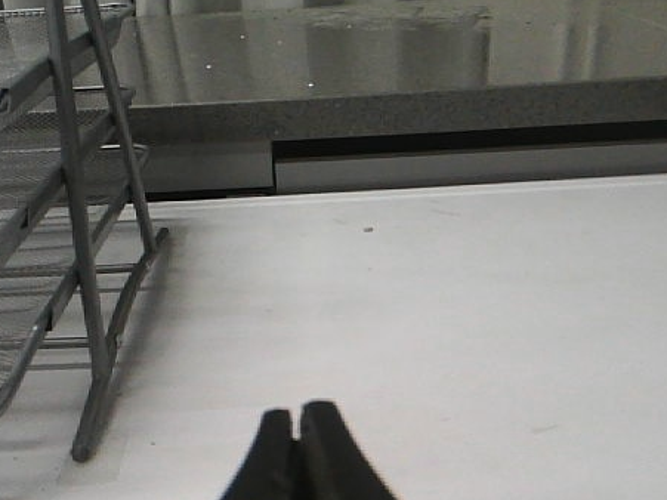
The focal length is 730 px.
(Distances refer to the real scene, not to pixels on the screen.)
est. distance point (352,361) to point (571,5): 81 centimeters
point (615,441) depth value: 38 centimeters
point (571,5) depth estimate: 107 centimeters
